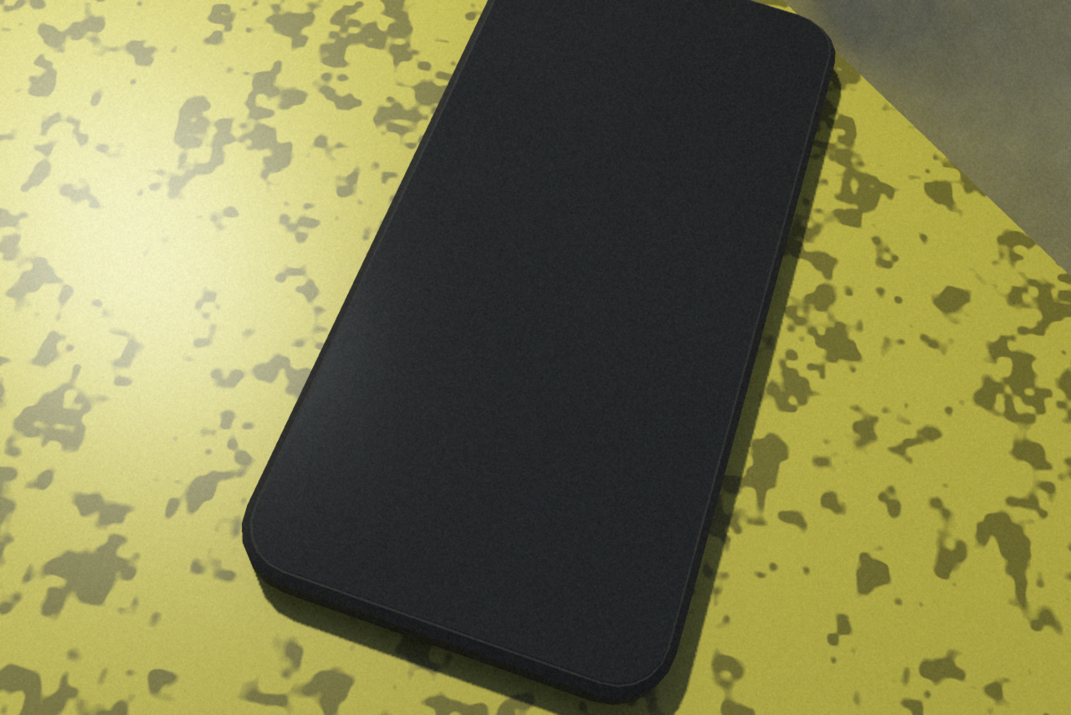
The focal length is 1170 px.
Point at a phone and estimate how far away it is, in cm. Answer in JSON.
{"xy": [553, 341], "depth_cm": 21.3}
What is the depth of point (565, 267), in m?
0.220
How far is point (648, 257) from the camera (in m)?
0.223
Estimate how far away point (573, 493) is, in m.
0.199
